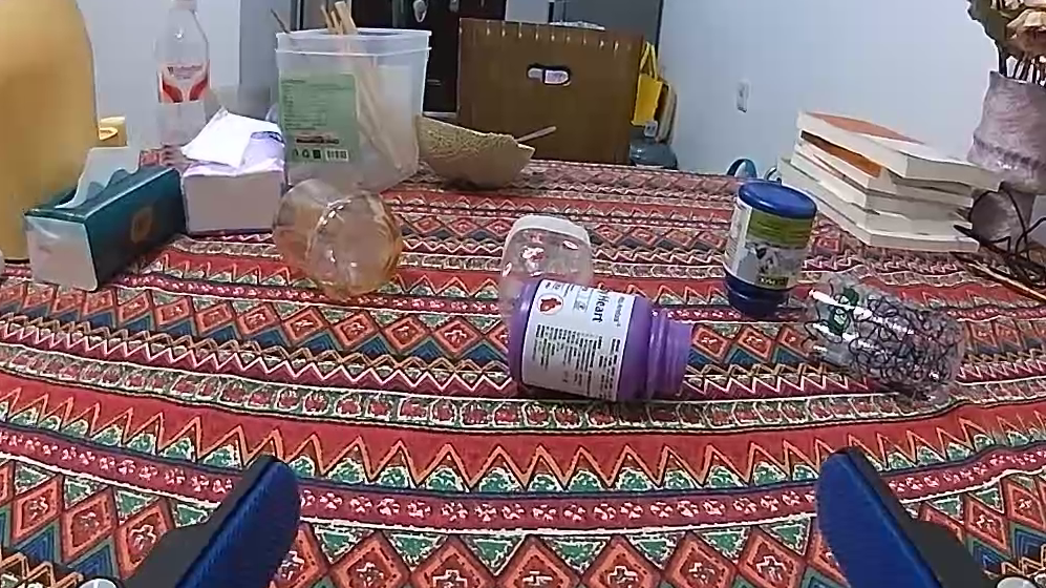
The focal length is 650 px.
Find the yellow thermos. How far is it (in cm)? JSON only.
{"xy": [27, 98], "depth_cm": 40.1}
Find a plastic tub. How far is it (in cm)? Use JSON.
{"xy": [349, 108], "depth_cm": 65.3}
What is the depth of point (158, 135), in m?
0.609
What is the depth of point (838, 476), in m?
0.100
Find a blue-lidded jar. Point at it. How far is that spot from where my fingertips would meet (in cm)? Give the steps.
Where the fingertips would meet: at (553, 445), depth ≈ 13.1 cm
Blue-lidded jar: at (767, 245), depth ≈ 45.7 cm
Ahead = object depth - fingertip depth = 45.7 - 13.1 = 32.6 cm
Right of the fingertips ≈ 15.6 cm
Down from the fingertips ≈ -5.8 cm
Total distance = √(ahead² + right² + down²) = √(32.6² + 15.6² + (-5.8)²) = 36.6 cm
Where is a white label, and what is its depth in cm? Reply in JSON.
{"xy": [593, 338], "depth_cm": 34.5}
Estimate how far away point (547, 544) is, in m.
0.269
